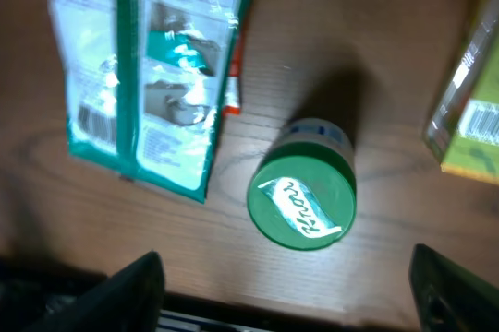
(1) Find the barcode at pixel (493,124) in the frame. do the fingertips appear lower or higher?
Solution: lower
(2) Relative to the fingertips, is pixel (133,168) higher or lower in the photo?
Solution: higher
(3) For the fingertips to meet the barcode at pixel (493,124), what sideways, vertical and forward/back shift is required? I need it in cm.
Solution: right: 11.7, up: 2.3, forward: 8.8
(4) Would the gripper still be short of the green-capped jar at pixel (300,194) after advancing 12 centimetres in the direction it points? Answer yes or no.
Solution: no
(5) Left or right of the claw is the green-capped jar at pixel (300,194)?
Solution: right
